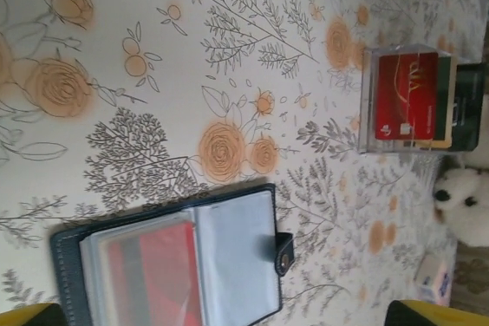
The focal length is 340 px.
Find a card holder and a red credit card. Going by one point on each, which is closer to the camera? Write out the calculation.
Card holder: pixel (220, 247), depth ~ 22.1 cm
Red credit card: pixel (407, 76), depth ~ 33.6 cm
Comparison: 22.1 < 33.6
Closer to the camera: card holder
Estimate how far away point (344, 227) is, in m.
0.34
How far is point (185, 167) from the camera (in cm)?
20.9
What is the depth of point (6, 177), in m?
0.15
